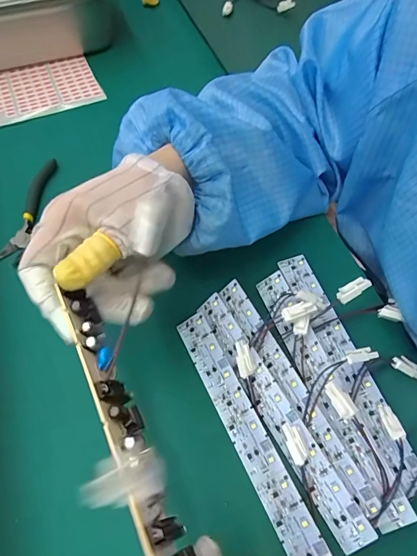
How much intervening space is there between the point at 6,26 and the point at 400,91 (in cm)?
45.5

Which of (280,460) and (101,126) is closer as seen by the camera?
(280,460)

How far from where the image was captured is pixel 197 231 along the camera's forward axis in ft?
0.951

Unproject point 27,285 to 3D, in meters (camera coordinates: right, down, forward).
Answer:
(-0.100, 0.005, 0.224)

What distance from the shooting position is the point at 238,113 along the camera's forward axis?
0.313 meters

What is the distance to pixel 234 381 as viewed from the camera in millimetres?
279

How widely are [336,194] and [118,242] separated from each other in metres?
0.249

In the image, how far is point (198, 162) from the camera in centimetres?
26.2

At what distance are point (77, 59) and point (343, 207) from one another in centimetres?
41.1

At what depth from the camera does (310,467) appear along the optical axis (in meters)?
0.246

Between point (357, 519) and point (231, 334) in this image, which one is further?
point (231, 334)

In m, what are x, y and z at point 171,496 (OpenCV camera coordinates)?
(-0.023, 0.139, 0.244)

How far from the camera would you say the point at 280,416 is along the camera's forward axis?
0.265m

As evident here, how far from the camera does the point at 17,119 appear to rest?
48.3cm

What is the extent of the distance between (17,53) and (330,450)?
0.570 meters

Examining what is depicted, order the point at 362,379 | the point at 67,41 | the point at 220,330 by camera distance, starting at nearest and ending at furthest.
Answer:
the point at 362,379 < the point at 220,330 < the point at 67,41

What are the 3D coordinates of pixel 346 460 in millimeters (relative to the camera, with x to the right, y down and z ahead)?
(89, 118, 244)

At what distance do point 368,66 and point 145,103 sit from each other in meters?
0.164

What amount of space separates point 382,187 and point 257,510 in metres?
0.266

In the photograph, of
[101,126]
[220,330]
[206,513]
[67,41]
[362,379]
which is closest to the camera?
[206,513]

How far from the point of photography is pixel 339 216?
376 mm

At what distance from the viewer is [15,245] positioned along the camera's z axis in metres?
0.372

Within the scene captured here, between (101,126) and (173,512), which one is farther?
(101,126)
